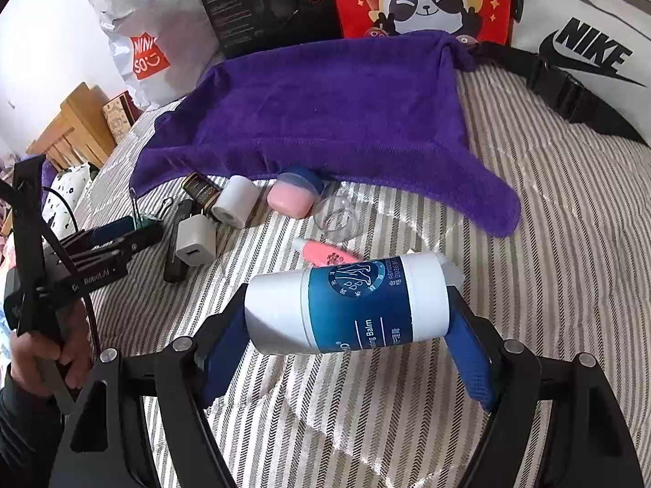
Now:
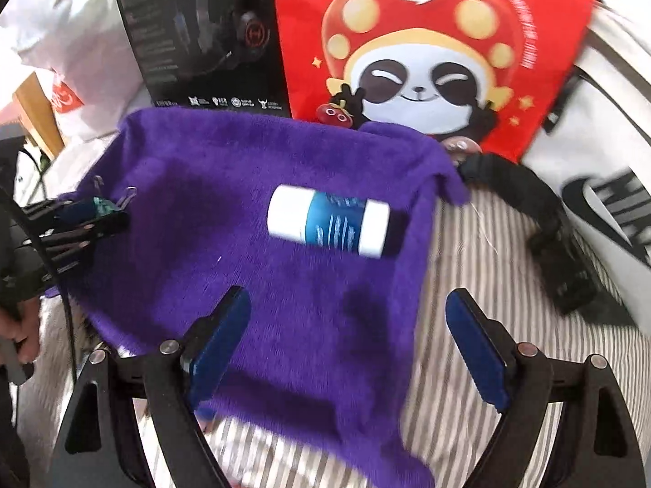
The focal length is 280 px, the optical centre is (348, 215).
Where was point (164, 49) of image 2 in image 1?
[242, 16]
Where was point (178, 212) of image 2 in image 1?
[269, 107]
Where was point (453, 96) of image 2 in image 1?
[448, 8]
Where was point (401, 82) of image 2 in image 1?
[414, 5]
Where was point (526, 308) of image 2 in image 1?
[540, 118]
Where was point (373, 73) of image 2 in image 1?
[396, 2]
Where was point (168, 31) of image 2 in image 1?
[245, 4]
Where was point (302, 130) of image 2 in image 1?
[359, 42]
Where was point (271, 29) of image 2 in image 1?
out of view
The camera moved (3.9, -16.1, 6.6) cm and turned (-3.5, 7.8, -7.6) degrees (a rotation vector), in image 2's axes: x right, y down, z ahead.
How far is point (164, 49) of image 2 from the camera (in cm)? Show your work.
In image 1: (242, 16)
Lens distortion: too large to triangulate
Depth ≈ 21.1 cm
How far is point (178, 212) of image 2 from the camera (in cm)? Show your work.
In image 1: (269, 107)
Lens distortion: too large to triangulate
Depth ≈ 22.3 cm
